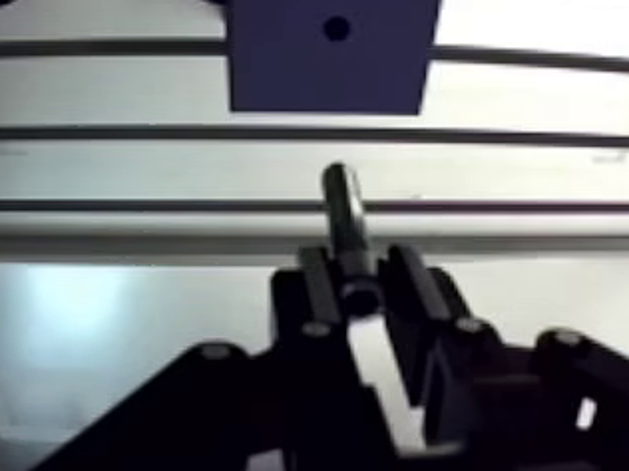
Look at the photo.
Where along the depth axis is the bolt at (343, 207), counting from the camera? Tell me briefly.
190 mm, roughly.
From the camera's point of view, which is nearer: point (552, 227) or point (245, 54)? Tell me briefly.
It looks like point (245, 54) is nearer.
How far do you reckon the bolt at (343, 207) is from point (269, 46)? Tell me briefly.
Close to 99 mm.
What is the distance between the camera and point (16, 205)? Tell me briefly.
Depth: 399 mm.
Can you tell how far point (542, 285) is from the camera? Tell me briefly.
Estimated at 471 mm.
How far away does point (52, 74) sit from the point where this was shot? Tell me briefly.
About 342 mm.
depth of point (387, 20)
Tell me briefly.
Somewhere near 263 mm.
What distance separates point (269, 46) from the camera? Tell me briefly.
The depth is 265 mm.
